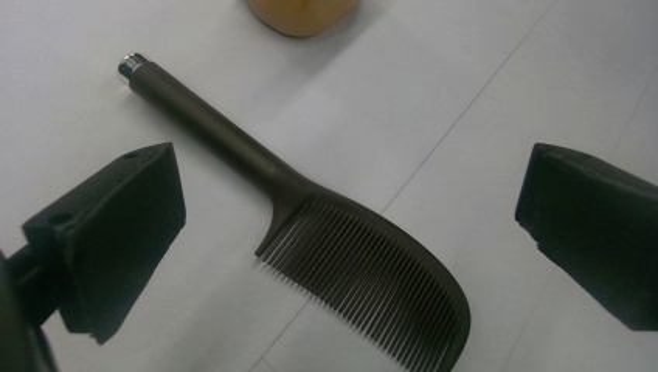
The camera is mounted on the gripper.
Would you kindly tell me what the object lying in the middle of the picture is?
A comb with a handle
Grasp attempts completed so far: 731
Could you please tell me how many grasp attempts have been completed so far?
731 grasp attempts
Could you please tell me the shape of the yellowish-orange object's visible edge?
Rounded
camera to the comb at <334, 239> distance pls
16.5 centimetres
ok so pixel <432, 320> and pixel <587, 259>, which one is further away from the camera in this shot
pixel <432, 320>
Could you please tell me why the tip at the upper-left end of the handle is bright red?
It isn't red; it's shiny silver
